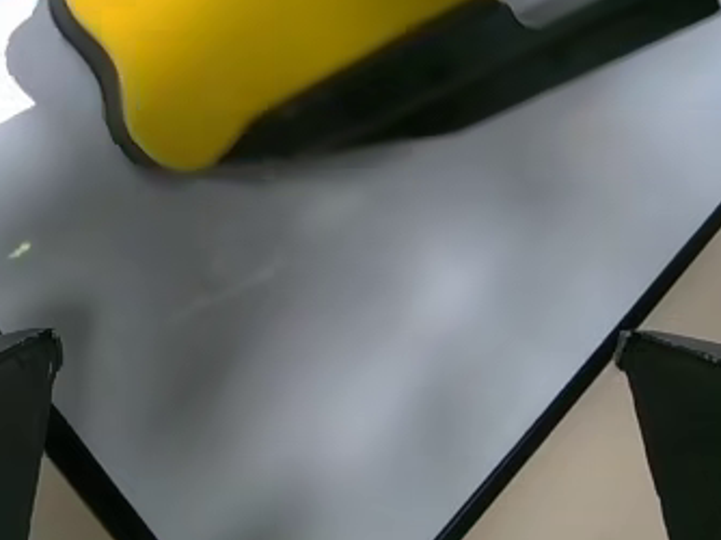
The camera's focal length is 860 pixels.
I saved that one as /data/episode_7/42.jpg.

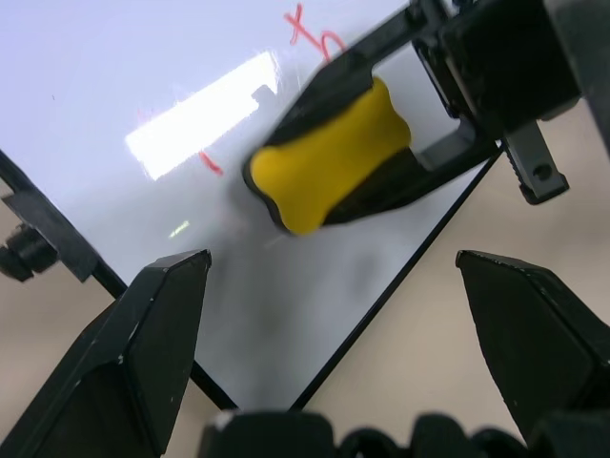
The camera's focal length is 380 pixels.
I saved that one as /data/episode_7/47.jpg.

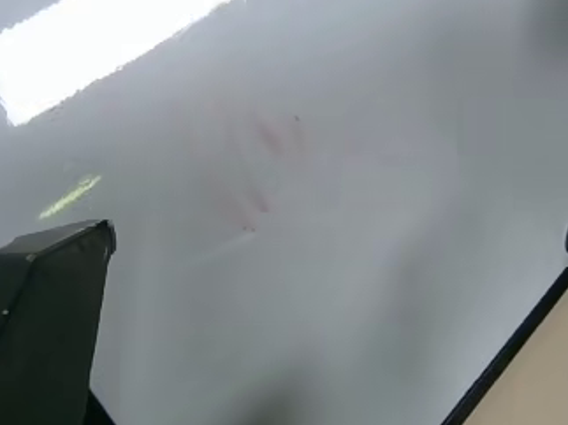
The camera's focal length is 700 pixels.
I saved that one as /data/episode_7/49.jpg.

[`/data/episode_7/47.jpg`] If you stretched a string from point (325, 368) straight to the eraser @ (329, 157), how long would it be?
3.4in

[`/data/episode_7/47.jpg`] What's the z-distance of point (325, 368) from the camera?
Maybe 6.2in.

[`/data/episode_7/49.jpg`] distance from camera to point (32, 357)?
Roughly 2.9in from the viewpoint.

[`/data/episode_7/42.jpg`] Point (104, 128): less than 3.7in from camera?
nope

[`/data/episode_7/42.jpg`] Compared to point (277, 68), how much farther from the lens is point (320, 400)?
About 0.8in further away.

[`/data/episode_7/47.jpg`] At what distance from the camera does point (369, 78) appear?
I'd estimate 4.8in.

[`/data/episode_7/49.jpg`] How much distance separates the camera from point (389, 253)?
I'd say 6.3in.

